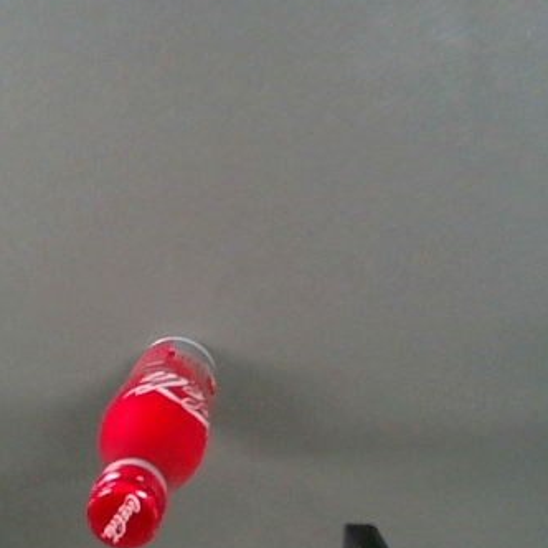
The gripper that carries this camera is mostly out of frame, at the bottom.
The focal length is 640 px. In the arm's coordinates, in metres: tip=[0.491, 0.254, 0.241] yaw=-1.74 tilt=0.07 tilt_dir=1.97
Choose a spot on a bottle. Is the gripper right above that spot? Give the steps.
Bottle: pixel (157, 420)
Going straight down, the gripper lands at: (199, 336)
Error right in the picture ≈ -0.012 m
Error up in the picture ≈ -0.013 m
Picture right, in the arm's axes = (cos(yaw), sin(yaw)) = (cos(-1.74), sin(-1.74)) = (-0.168, -0.986)
Picture up, in the arm's axes = (-sin(yaw), cos(yaw)) = (0.986, -0.168)
Move = error right * picture right + error up * picture up = -0.012 * (-0.168, -0.986) + (-0.013) * (0.986, -0.168) = (-0.011, 0.014) m
Goal = tip + move = (0.491, 0.254) + (-0.011, 0.014) = (0.480, 0.268) m
Distance to move = sqrt((-0.011)^2 + 0.014^2) = 0.018 m
Lined up (within 0.02 m)? 0.018 < 0.02, so yes
